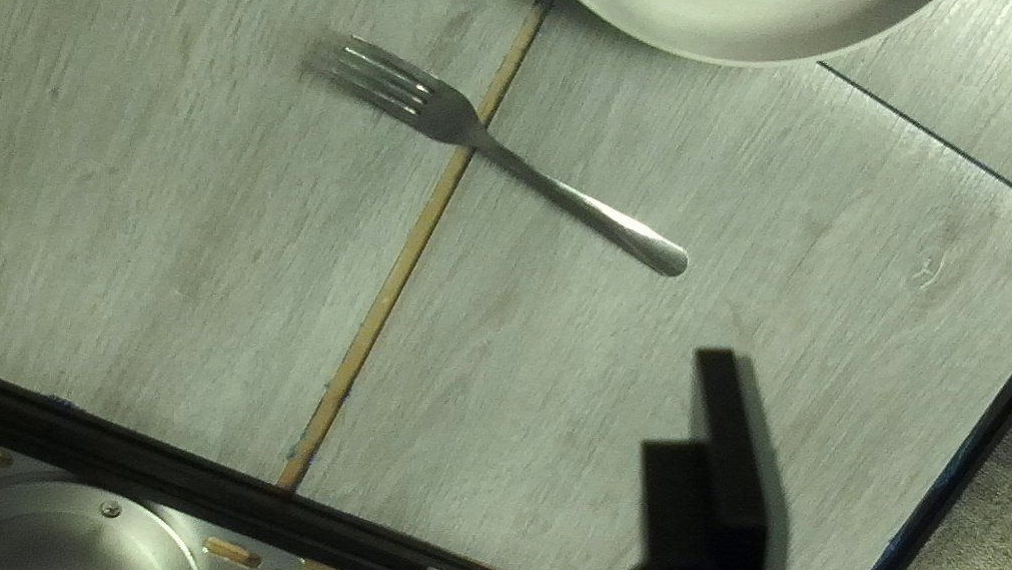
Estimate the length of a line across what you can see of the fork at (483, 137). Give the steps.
Physical size ≈ 17.9 cm
Endpoints: (335, 52), (688, 256)
Size in pixels = √((688 − 335)² + (256 − 52)²) = 408 px
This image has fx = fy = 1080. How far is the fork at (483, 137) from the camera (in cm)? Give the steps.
Depth = focal length × physical size ÷ size in pixels = 1080 × 17.9 ÷ 408 = 47.4 cm
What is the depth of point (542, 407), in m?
0.53
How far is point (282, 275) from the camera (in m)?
0.48
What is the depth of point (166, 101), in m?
0.44
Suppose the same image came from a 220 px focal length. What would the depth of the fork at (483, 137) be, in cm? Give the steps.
Depth = focal length × physical size ÷ size in pixels = 220 × 17.9 ÷ 408 = 9.7 cm
